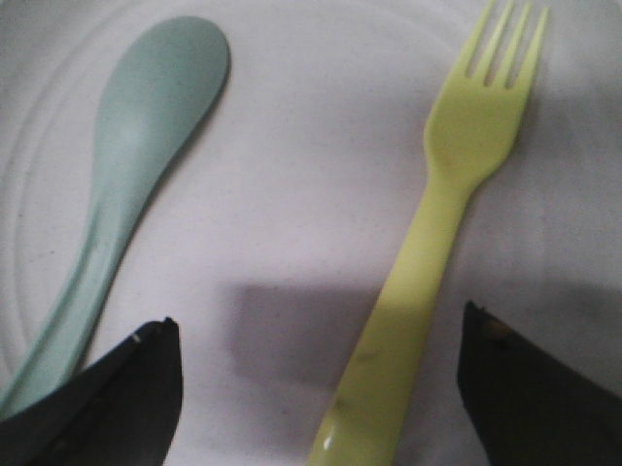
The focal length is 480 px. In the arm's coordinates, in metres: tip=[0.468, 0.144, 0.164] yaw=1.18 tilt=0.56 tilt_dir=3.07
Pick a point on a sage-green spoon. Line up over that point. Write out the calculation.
Sage-green spoon: pixel (127, 165)
Going straight down, the gripper lands at: (339, 342)
Gap right in the image ≈ -0.062 m
Gap up in the image ≈ 0.056 m
Image right, in the arm's axes = (cos(yaw), sin(yaw)) = (cos(1.18), sin(1.18)) = (0.381, 0.925)
Image up, in the arm's axes = (-sin(yaw), cos(yaw)) = (-0.925, 0.381)
Move = gap right * image right + gap up * image up = -0.062 * (0.381, 0.925) + 0.056 * (-0.925, 0.381) = (-0.075, -0.036) m
New position = tip + move = (0.468, 0.144) + (-0.075, -0.036) = (0.393, 0.108) m
Length of the move = sqrt((-0.075)^2 + (-0.036)^2) = 0.083 m
Lined up before moving (within 0.02 m)? 0.083 >= 0.02, so no
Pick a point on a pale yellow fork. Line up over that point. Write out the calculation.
Pale yellow fork: pixel (428, 252)
Going straight down, the gripper lands at: (339, 342)
Gap right in the image ≈ 0.027 m
Gap up in the image ≈ 0.025 m
Image right, in the arm's axes = (cos(yaw), sin(yaw)) = (cos(1.18), sin(1.18)) = (0.381, 0.925)
Image up, in the arm's axes = (-sin(yaw), cos(yaw)) = (-0.925, 0.381)
Move = gap right * image right + gap up * image up = 0.027 * (0.381, 0.925) + 0.025 * (-0.925, 0.381) = (-0.013, 0.035) m
New position = tip + move = (0.468, 0.144) + (-0.013, 0.035) = (0.455, 0.179) m
Length of the move = sqrt((-0.013)^2 + 0.035^2) = 0.037 m
Lined up before moving (within 0.02 m)? 0.037 >= 0.02, so no
